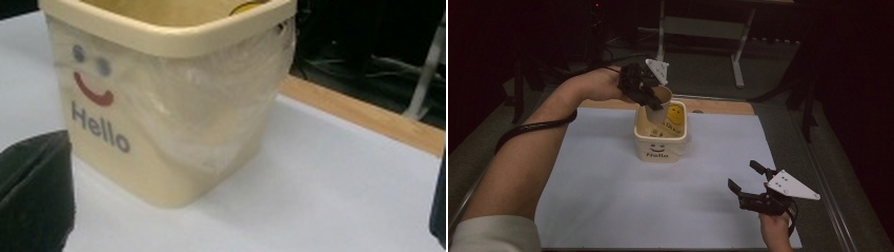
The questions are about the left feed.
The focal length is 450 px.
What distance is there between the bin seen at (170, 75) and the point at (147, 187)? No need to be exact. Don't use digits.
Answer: eleven centimetres
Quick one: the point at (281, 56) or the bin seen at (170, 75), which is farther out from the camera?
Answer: the point at (281, 56)
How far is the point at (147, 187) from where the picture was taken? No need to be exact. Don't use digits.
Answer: thirty-five centimetres
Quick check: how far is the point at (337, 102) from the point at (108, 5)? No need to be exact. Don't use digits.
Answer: thirty-two centimetres
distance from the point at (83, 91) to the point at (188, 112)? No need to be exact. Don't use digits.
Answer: ten centimetres
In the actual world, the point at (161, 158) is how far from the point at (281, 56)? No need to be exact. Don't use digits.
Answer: twelve centimetres
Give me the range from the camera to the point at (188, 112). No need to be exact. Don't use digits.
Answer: thirty centimetres
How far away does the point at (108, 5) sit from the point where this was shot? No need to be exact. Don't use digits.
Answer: thirty-nine centimetres
